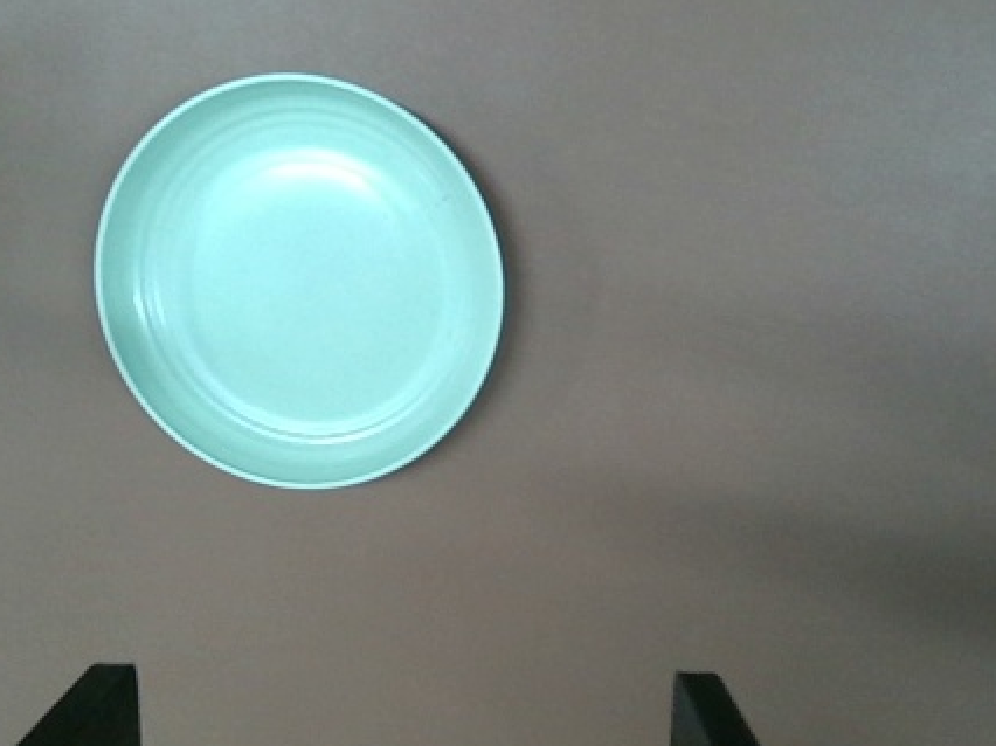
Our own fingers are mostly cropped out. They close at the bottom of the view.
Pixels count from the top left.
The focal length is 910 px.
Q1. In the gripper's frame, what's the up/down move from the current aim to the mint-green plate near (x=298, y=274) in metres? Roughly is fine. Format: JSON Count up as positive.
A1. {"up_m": 0.09}

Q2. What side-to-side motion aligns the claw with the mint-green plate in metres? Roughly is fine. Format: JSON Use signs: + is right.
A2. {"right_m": -0.07}

